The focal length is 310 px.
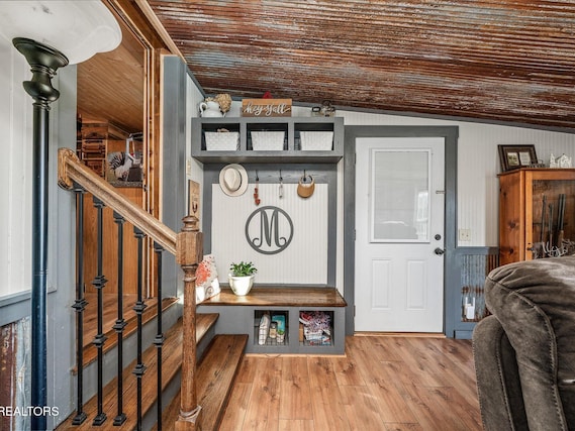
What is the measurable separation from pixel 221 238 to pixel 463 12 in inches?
101

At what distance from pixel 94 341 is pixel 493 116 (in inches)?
143

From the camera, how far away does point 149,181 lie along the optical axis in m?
2.36

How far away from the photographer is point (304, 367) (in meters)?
2.46

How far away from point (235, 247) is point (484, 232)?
100 inches

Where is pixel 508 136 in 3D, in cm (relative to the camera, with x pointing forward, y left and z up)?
(319, -227, 81)

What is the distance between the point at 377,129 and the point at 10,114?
2877mm

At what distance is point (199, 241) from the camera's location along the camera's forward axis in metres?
1.31

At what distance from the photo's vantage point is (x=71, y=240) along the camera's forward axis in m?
1.37

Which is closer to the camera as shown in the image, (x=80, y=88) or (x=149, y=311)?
(x=149, y=311)

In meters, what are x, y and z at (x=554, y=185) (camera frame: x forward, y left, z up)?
(2.84, -2.44, 0.28)

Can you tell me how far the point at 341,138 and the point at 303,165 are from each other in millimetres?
559

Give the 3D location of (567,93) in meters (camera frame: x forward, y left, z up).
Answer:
(2.41, -2.18, 0.95)

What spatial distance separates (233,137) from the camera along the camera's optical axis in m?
2.72

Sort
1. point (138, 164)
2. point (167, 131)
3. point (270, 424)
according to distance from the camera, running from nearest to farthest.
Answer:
1. point (270, 424)
2. point (167, 131)
3. point (138, 164)

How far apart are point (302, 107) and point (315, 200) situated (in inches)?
38.2

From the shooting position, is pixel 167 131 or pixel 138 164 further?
pixel 138 164

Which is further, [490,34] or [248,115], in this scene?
[248,115]

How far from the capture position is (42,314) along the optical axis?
3.35 ft

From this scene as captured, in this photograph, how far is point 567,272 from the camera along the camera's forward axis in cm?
74

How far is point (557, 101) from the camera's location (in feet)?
8.45

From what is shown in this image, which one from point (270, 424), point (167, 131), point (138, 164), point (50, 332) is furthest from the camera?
point (138, 164)

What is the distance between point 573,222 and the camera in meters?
2.86
